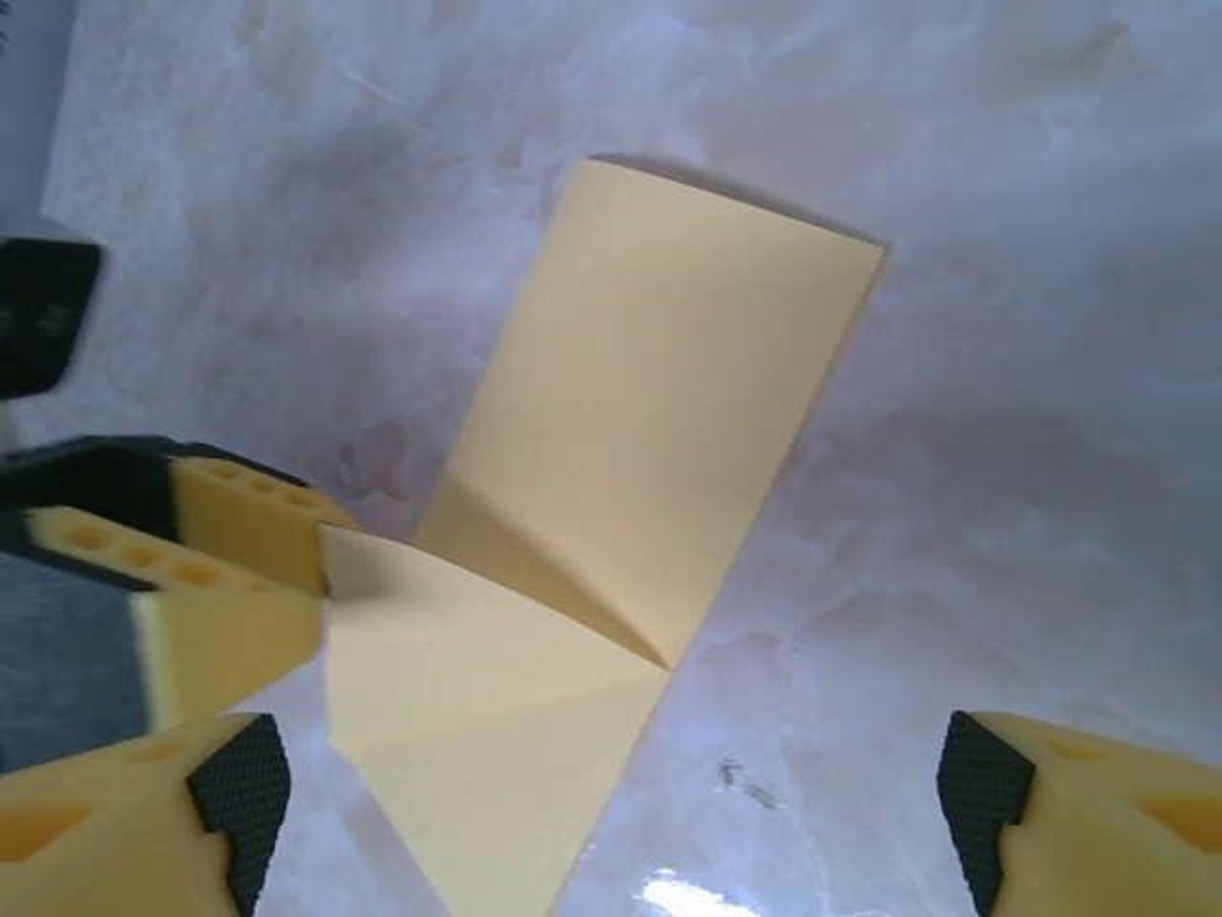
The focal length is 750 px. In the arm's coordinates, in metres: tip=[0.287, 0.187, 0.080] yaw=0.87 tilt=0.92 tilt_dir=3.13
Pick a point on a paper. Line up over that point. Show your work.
Paper: pixel (503, 654)
Spot straight below the gripper: (843, 706)
Offset right in the image ≈ -0.091 m
Offset up in the image ≈ 0.008 m
Image right, in the arm's axes = (cos(yaw), sin(yaw)) = (cos(0.87), sin(0.87)) = (0.645, 0.764)
Image up, in the arm's axes = (-sin(yaw), cos(yaw)) = (-0.764, 0.645)
Move = offset right × image right + offset up × image up = -0.091 × (0.645, 0.764) + 0.008 × (-0.764, 0.645) = (-0.065, -0.064) m
Target = tip + move = (0.287, 0.187) + (-0.065, -0.064) = (0.222, 0.123) m
Length of the move = √((-0.065)² + (-0.064)²) = 0.091 m
Already lined up (within 0.02 m)? 0.091 ≥ 0.02, so no
